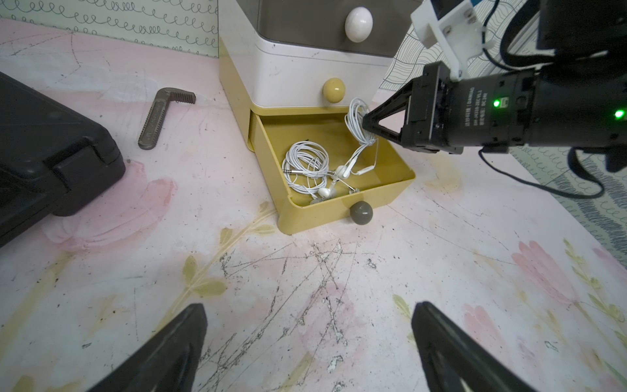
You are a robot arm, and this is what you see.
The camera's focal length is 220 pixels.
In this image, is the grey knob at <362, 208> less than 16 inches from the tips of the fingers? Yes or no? Yes.
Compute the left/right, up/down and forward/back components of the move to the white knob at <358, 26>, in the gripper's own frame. Right 2.0 inches, then up 5.0 inches, then forward 8.2 inches.
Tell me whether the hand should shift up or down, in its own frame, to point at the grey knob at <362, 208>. Down.
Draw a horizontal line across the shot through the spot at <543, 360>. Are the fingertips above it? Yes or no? Yes.
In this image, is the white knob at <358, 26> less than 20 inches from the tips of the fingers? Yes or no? Yes.
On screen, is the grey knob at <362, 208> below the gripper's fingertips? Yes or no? No.
